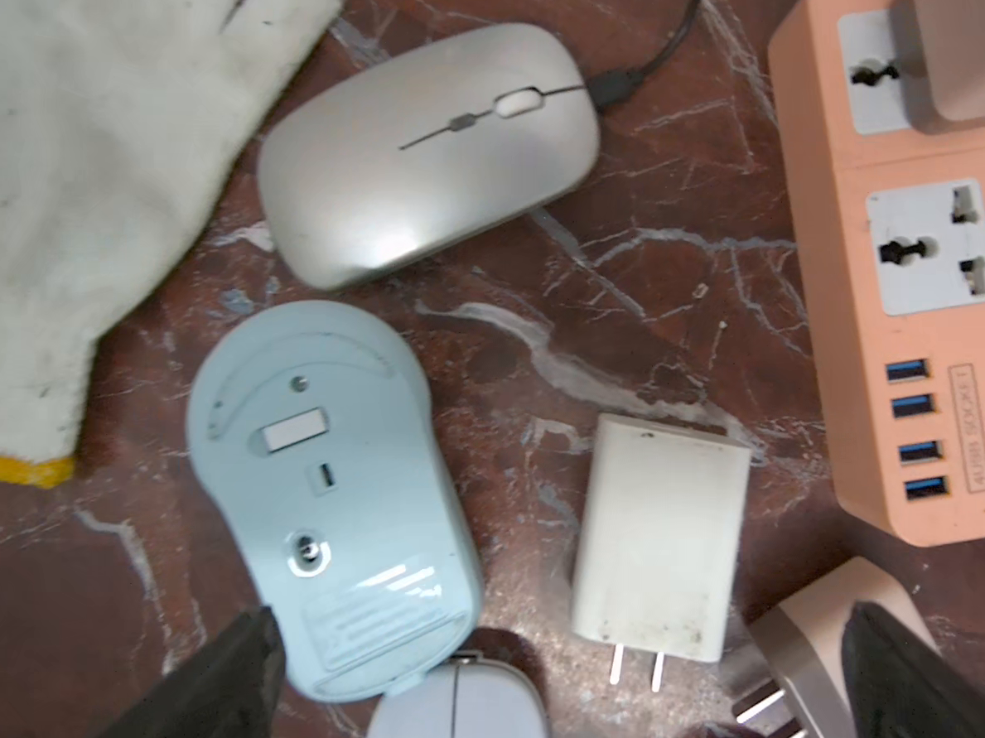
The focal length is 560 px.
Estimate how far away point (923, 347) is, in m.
0.159
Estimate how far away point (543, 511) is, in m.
0.187
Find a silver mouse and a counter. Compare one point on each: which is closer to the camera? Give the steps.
Silver mouse: at (427, 155), depth ≈ 16.7 cm
Counter: at (673, 238), depth ≈ 19.1 cm
Compare the depths: 16.7 < 19.1
Closer to the camera: silver mouse
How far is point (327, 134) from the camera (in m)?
0.169
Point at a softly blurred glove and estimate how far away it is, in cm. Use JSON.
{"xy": [45, 167], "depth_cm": 18.1}
